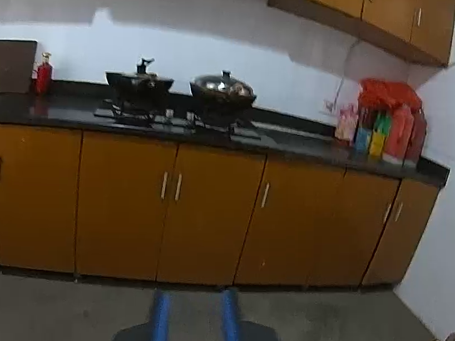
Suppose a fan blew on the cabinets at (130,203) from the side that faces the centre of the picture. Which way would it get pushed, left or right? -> Left
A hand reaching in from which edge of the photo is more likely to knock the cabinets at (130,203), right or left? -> Left
